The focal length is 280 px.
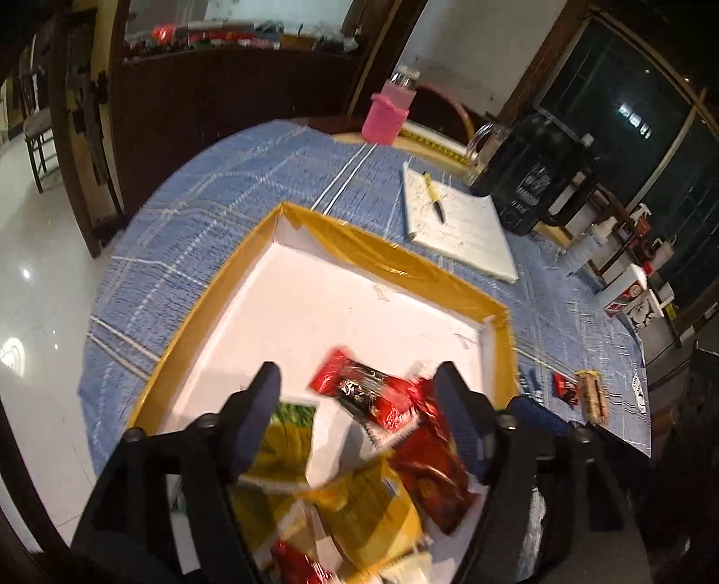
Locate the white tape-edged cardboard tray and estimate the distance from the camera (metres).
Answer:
[396, 263], 0.229 metres

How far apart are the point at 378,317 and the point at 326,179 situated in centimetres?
19.8

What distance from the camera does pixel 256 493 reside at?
10.4cm

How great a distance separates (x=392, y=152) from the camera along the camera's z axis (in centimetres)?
44.9

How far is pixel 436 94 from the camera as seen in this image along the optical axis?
1.235 meters

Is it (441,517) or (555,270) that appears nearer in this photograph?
(441,517)

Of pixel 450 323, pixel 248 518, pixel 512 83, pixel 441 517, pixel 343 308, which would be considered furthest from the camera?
pixel 512 83

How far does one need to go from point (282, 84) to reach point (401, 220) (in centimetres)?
113.0

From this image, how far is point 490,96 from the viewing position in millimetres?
1131

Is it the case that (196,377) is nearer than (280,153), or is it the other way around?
(196,377)

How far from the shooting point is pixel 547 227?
23.10 inches

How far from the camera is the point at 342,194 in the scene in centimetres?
31.4

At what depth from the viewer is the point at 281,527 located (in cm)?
9.8

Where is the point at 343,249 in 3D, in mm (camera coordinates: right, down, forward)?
(-11, -39, 225)

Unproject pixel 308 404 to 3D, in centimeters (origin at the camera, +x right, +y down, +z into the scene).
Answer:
(-3.1, 6.9, 16.5)

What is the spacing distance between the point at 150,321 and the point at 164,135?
1047mm

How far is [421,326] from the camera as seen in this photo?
0.767 ft

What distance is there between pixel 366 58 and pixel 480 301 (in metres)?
1.550
